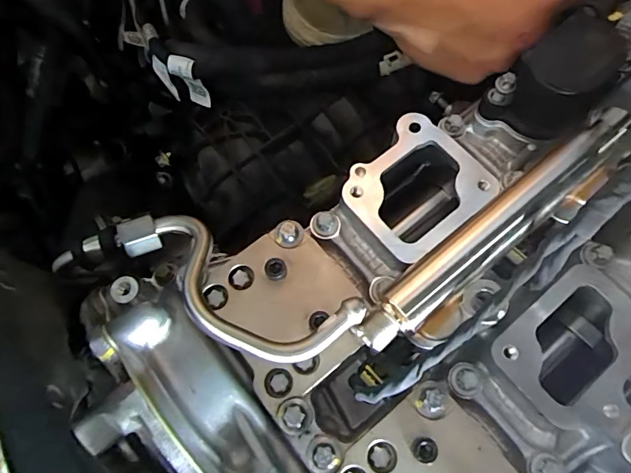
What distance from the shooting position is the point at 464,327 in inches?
6.56

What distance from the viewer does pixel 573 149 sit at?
196 mm

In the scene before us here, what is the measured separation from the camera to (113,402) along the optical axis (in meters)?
0.165

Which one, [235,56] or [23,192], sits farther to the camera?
[23,192]

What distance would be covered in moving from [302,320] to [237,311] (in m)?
0.030

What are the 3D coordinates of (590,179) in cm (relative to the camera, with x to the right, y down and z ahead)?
(11.8, -2.5, 19.1)

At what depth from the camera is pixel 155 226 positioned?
20.0 cm

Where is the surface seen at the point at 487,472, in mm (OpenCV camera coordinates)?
(67, 92, 174)

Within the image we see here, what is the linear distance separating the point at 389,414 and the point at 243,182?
19.5 cm

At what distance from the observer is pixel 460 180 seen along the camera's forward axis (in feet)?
0.723

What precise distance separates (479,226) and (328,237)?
7.2 cm

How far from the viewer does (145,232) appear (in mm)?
199

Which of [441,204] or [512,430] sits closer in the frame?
[512,430]

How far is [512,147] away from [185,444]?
214mm

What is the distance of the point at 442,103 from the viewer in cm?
32.0

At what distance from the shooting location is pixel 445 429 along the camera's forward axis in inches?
7.11

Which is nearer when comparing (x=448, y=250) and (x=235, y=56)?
(x=448, y=250)

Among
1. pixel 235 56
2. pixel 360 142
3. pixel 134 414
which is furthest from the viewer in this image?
pixel 360 142

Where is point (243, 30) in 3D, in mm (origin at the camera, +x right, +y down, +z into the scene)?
(-52, -150, 324)

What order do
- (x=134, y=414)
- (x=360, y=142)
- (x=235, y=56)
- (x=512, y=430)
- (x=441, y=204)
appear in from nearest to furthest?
(x=134, y=414) < (x=512, y=430) < (x=441, y=204) < (x=235, y=56) < (x=360, y=142)

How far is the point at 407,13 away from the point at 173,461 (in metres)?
0.254

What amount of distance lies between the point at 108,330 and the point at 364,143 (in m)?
0.232

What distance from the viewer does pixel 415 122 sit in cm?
23.2
